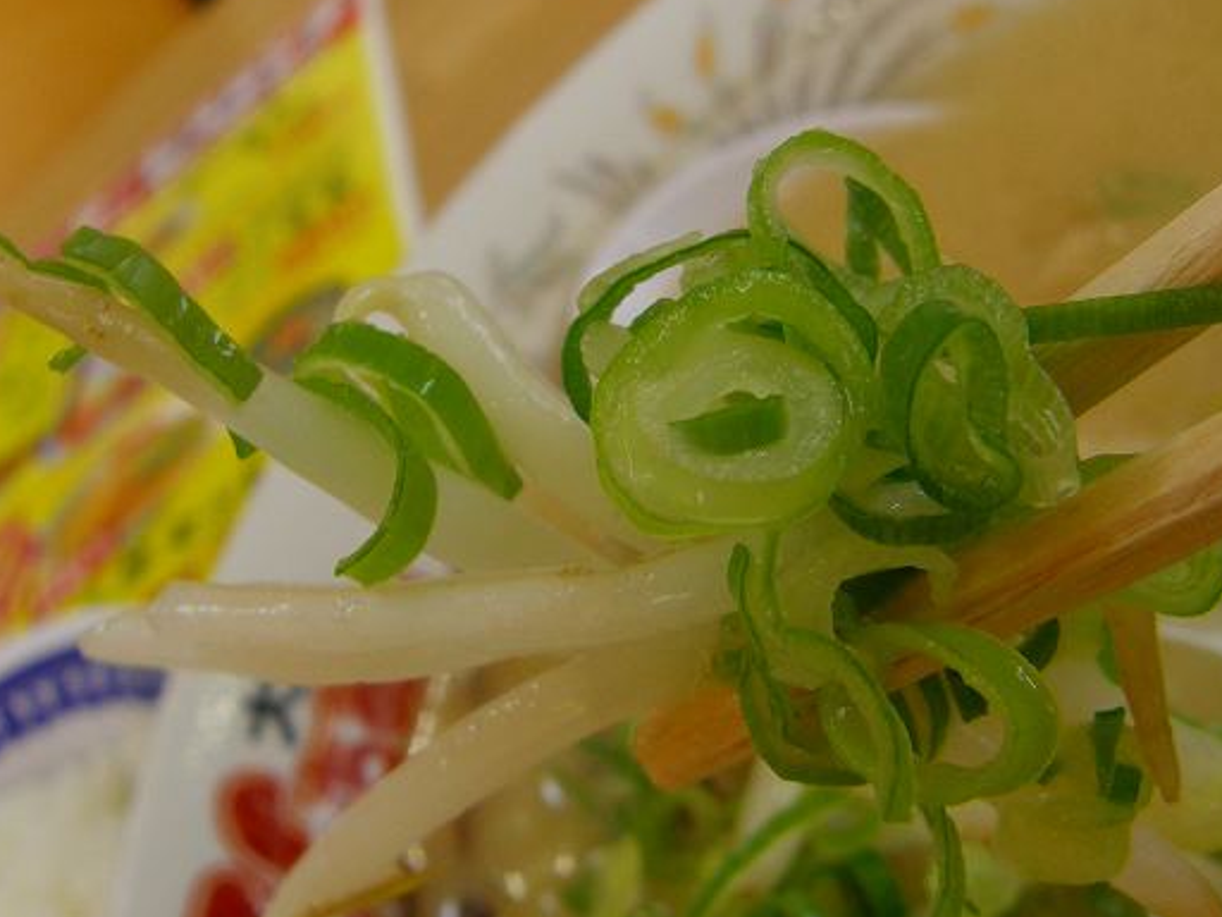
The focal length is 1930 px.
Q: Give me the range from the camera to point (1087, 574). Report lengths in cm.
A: 11.1 cm
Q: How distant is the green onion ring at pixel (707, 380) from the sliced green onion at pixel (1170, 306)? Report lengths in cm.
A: 2.7 cm
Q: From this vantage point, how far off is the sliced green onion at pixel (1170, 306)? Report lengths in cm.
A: 11.0 cm
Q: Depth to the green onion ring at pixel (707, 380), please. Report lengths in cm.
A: 11.0 cm
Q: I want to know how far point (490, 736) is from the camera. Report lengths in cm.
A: 12.7 cm
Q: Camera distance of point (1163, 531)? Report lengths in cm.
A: 10.8 cm
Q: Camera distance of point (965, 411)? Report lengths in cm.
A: 10.8 cm
